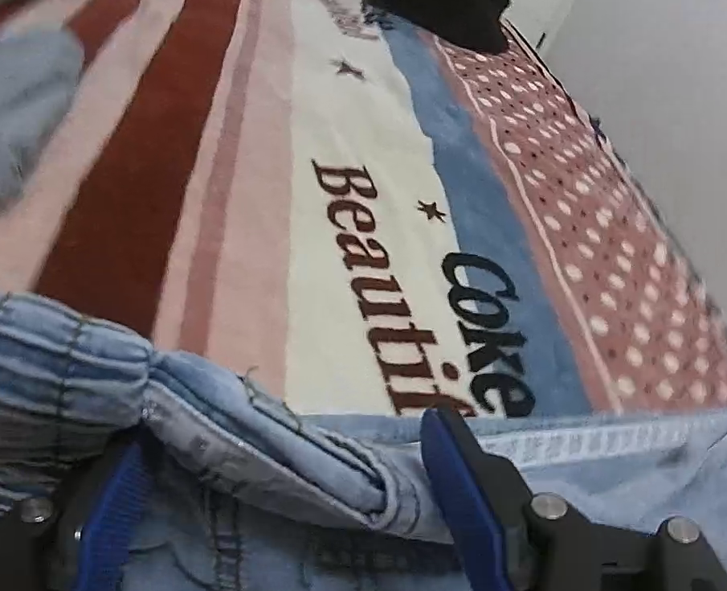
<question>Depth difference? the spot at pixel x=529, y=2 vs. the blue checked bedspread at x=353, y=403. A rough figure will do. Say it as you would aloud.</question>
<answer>blue checked bedspread not found</answer>
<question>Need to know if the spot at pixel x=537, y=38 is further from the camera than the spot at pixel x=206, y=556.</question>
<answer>yep</answer>
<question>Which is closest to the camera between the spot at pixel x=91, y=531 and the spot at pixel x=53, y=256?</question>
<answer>the spot at pixel x=91, y=531</answer>
